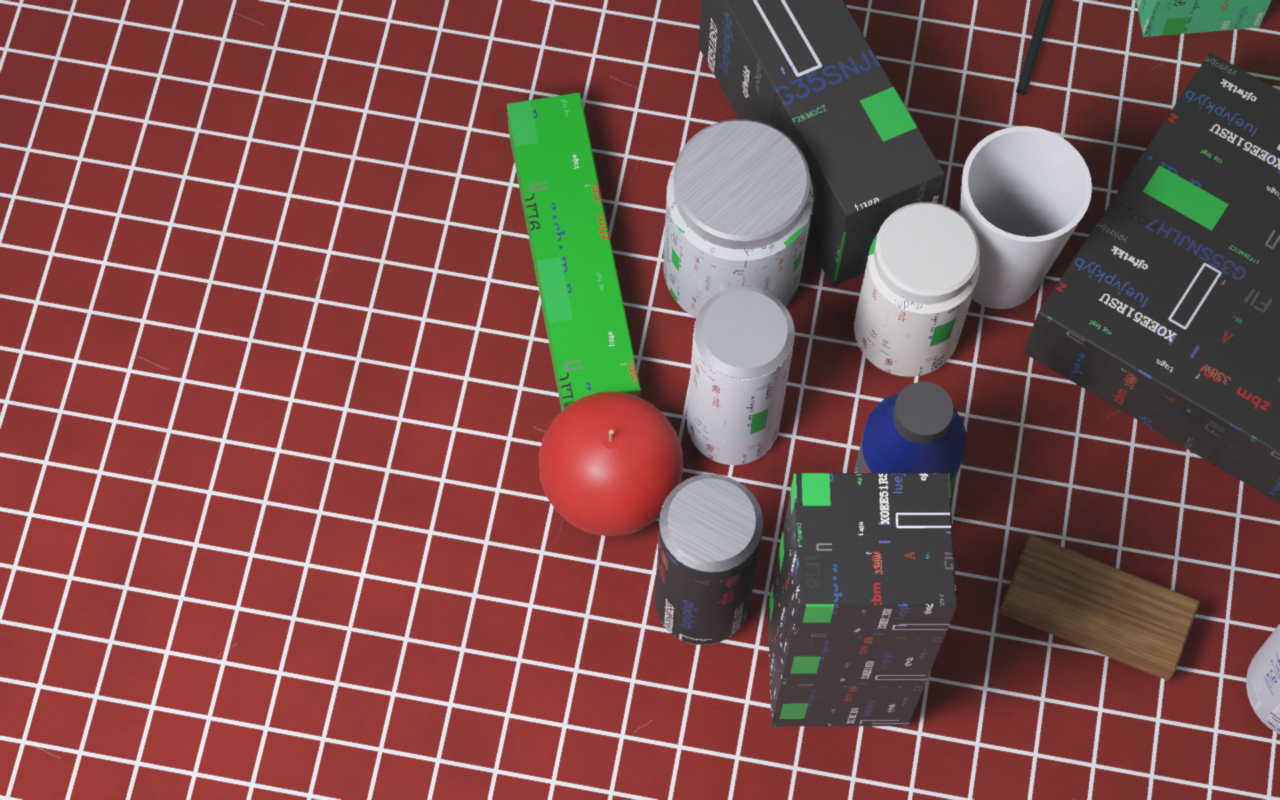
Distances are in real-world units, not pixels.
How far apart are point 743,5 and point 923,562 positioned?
402mm

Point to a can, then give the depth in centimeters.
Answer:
[707, 558], 131.6 centimeters

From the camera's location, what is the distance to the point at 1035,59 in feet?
5.175

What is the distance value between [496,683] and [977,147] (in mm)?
397

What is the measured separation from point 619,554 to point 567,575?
0.032 metres

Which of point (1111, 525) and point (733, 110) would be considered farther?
point (733, 110)

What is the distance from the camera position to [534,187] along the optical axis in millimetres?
1503

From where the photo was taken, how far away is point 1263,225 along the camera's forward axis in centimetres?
147.8

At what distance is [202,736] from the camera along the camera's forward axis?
141.4 cm

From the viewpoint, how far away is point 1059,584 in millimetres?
1431

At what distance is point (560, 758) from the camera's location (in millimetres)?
1412

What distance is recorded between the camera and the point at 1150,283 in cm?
146.3

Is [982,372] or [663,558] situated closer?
[663,558]

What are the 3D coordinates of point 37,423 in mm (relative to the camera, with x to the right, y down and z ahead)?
(-344, 13, 1483)

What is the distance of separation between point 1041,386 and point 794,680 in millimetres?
270

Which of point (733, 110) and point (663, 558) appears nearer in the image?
point (663, 558)

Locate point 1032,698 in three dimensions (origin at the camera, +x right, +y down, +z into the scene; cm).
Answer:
(21.6, 16.4, 142.9)

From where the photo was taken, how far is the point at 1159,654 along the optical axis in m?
1.417
